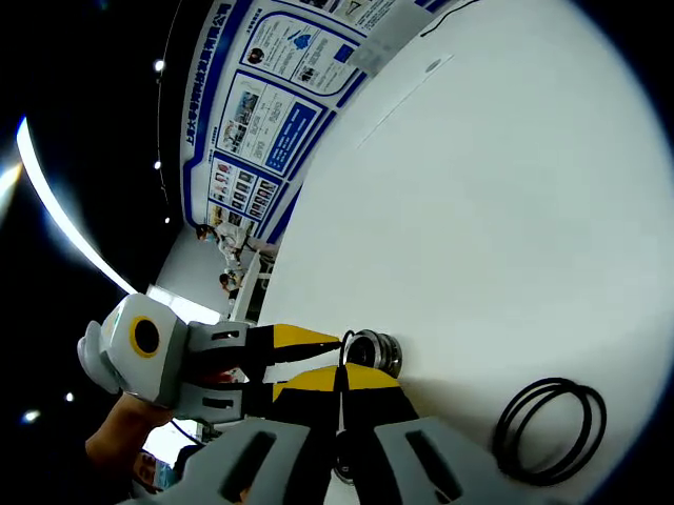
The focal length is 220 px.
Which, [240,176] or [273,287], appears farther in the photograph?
[240,176]

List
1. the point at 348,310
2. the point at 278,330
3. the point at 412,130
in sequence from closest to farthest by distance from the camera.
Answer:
the point at 278,330 → the point at 348,310 → the point at 412,130

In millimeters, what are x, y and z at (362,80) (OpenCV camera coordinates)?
(196, -1650, 1549)

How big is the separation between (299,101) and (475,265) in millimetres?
2354

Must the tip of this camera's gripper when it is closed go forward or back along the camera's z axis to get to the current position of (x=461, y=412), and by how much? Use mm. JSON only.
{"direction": "back", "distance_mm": 47}

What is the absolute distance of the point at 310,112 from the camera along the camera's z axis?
1.891 m

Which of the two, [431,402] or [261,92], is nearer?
[431,402]

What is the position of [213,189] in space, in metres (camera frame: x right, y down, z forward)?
(-1.976, -1.088, 2.917)

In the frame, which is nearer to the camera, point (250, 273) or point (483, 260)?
point (483, 260)

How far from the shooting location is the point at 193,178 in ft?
8.865

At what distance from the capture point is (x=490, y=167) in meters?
0.118

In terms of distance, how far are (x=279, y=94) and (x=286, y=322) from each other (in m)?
2.263

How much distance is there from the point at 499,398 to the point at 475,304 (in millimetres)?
52

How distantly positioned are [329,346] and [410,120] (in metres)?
0.298

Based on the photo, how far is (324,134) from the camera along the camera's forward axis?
2.124 m

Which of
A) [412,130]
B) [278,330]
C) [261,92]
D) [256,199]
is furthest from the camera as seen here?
[256,199]

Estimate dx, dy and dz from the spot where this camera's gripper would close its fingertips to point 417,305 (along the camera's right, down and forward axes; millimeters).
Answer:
(46, -32, 14)

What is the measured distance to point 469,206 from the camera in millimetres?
128

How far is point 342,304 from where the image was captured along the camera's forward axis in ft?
0.748

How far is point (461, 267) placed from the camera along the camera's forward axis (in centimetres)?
11.9

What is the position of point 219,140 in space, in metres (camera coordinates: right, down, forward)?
(-1.503, -1.482, 2.167)

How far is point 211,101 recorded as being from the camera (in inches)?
66.12

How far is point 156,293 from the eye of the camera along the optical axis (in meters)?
3.068

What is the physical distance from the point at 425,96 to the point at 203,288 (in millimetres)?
4349

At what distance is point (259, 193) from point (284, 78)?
1.732m

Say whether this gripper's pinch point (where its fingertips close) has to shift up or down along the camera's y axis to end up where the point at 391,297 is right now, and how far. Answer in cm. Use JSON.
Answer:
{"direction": "up", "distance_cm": 3.3}

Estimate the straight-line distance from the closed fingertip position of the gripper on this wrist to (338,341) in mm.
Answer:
25
